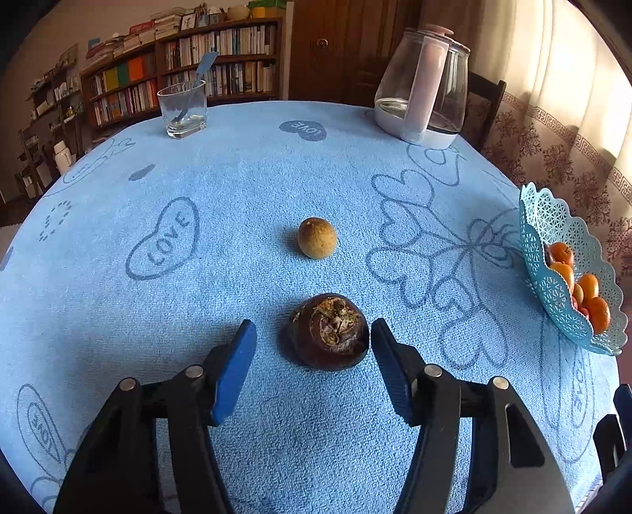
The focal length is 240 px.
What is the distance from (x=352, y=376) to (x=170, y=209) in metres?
0.186

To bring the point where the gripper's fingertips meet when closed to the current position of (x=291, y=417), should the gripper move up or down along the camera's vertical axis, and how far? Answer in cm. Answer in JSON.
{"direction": "down", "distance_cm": 4.1}

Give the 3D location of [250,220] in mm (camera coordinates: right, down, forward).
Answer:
(-48, -31, 178)

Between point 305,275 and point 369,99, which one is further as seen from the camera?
point 369,99

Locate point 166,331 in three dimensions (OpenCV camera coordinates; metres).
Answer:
(-0.086, 0.041, 0.118)

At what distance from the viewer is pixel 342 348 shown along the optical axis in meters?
0.107

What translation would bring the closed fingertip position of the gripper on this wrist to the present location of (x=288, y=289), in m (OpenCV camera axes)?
(-0.015, -0.017, 0.015)

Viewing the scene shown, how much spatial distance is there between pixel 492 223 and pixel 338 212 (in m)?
0.176

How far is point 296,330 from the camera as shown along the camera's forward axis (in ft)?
0.375

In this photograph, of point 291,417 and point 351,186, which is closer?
point 291,417

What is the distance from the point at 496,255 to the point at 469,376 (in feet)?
0.417

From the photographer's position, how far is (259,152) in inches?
9.63

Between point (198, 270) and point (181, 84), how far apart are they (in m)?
0.314

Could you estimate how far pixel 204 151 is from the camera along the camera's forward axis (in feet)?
0.797

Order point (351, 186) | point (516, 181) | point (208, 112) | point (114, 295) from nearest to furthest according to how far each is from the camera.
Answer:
point (114, 295), point (351, 186), point (208, 112), point (516, 181)

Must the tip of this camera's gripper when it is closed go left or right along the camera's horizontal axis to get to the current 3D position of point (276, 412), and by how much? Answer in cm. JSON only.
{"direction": "left", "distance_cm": 1.8}

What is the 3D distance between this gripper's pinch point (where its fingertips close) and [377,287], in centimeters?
4.9

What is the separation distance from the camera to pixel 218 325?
12.6cm

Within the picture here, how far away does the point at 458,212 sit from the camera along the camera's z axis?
8.32 inches

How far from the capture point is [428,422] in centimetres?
5.1

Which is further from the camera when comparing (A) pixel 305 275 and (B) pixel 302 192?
(B) pixel 302 192

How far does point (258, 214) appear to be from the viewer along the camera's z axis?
0.182 metres

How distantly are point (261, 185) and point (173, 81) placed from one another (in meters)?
1.696

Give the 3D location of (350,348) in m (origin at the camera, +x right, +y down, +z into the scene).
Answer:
(0.017, 0.041, 0.108)

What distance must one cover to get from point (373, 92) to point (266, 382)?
6.086 ft

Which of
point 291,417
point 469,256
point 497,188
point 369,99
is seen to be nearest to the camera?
point 291,417

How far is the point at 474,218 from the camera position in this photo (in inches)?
8.27
